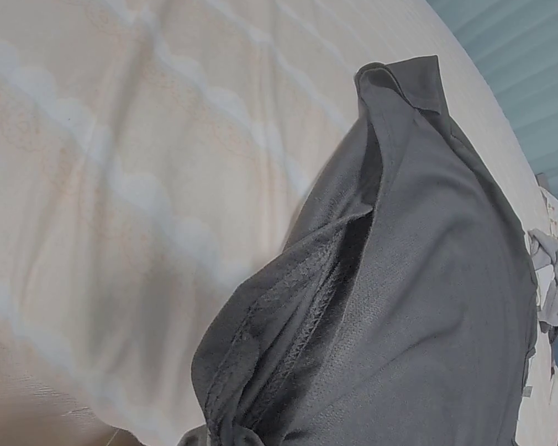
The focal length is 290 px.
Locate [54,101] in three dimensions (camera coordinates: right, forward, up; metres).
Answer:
(-0.092, 0.098, 0.058)

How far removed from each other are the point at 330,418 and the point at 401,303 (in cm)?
8.3

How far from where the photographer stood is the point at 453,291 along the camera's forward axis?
0.218 m

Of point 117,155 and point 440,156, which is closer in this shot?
point 117,155

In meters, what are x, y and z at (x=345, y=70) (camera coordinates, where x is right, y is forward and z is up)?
(0.061, 0.245, 0.133)

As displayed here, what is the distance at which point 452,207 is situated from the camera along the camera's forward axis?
0.243 metres

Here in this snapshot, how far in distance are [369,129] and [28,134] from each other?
20.5 centimetres

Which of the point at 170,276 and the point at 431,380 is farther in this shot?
the point at 431,380

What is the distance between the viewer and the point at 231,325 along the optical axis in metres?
0.109

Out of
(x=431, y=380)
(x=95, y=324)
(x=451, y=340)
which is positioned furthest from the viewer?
(x=451, y=340)

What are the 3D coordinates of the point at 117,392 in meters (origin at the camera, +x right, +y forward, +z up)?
(-0.061, 0.085, -0.064)

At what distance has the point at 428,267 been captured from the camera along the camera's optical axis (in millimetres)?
202

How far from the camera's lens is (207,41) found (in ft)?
0.526

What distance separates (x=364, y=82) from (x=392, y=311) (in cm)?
18.7

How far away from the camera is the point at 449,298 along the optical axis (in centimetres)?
21.1

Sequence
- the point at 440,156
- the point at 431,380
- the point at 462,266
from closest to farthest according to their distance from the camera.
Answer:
the point at 431,380 → the point at 462,266 → the point at 440,156

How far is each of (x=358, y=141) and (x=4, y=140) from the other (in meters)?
0.196

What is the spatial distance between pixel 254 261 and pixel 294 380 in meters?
0.055

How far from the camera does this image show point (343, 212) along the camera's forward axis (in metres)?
0.158

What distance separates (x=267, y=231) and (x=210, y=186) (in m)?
0.034

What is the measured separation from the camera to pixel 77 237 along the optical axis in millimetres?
90

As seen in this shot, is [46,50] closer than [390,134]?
Yes

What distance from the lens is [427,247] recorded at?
0.661 ft
